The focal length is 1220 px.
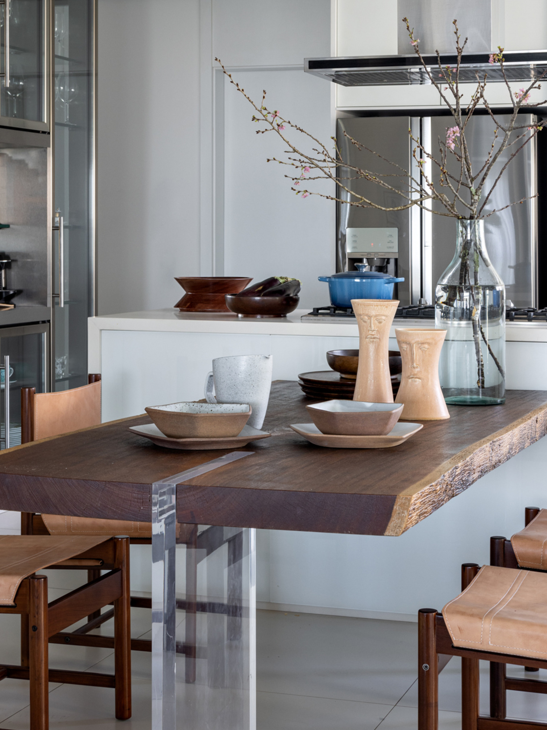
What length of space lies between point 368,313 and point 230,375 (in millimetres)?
418

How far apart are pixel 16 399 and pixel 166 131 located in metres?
1.95

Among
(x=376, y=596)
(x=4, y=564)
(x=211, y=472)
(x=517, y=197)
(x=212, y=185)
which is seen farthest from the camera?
(x=212, y=185)

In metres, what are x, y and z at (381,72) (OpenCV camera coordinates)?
(0.35, -0.95, 3.93)

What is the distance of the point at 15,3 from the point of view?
511cm

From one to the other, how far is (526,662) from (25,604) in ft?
3.14

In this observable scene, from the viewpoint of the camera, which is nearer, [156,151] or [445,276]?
[445,276]

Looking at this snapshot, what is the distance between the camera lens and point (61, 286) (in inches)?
217

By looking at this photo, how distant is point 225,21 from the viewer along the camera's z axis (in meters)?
6.32

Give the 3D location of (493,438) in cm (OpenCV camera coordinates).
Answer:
(44, 15, 245)

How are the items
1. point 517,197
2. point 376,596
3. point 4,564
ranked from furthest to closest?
point 517,197, point 376,596, point 4,564

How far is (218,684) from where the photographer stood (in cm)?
220

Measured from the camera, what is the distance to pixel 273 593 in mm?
3710

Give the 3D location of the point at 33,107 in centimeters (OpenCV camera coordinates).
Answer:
(-104, -111, 524)

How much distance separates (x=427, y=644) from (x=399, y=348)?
834 mm

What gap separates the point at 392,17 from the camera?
217 inches

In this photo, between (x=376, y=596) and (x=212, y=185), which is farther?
(x=212, y=185)

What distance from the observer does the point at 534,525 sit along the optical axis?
278 cm

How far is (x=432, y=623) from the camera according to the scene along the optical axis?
2.12m

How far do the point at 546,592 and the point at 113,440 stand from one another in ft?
2.87

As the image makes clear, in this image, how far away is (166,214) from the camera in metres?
6.50

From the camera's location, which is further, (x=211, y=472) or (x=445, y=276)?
(x=445, y=276)

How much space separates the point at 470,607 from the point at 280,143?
4520 mm
